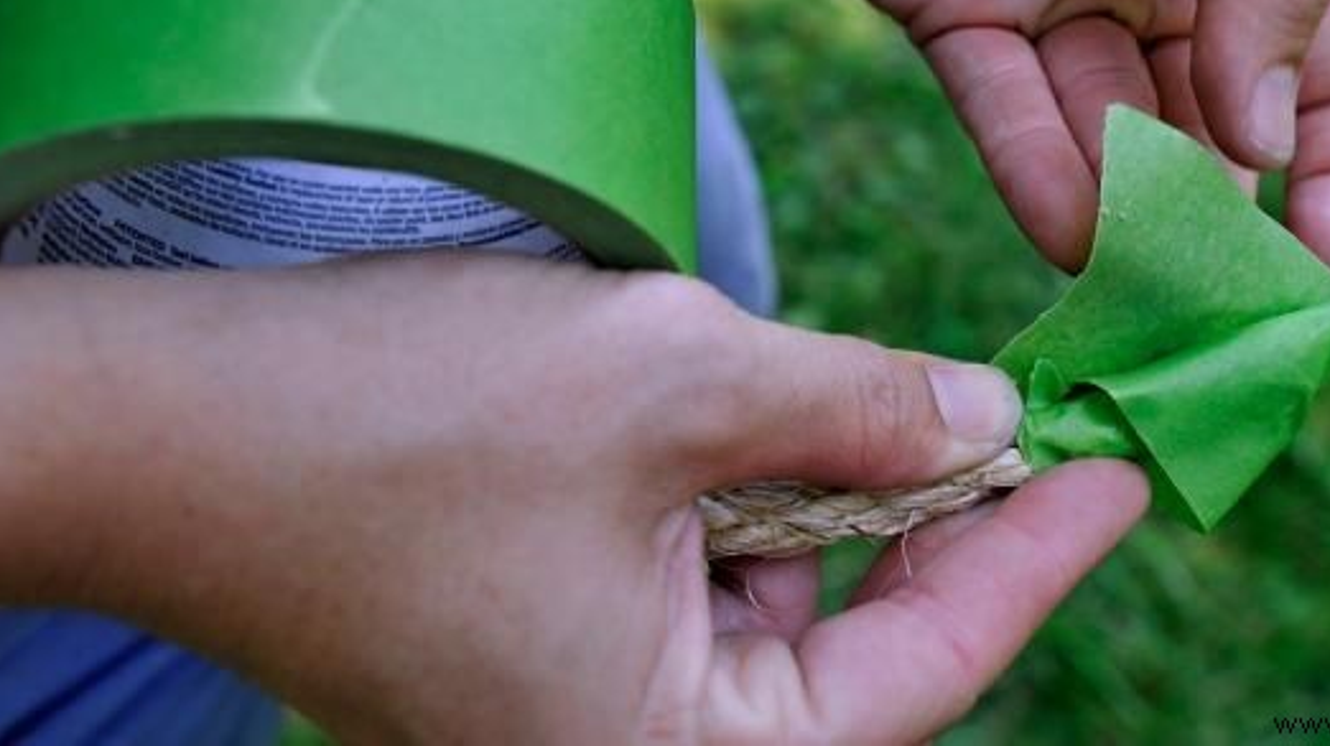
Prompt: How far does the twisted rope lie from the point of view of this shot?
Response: Estimated at 14.6 in.

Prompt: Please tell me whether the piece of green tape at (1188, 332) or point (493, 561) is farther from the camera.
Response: the piece of green tape at (1188, 332)

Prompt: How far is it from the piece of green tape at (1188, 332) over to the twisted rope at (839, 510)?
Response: Just about 2.5 in.

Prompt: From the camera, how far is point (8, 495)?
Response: About 12.4 in from the camera.

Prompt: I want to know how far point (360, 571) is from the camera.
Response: It's roughly 12.8 in from the lens.

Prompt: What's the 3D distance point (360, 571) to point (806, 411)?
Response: Roughly 2.5 in in a straight line.

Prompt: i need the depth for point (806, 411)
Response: I'd say 13.6 in.

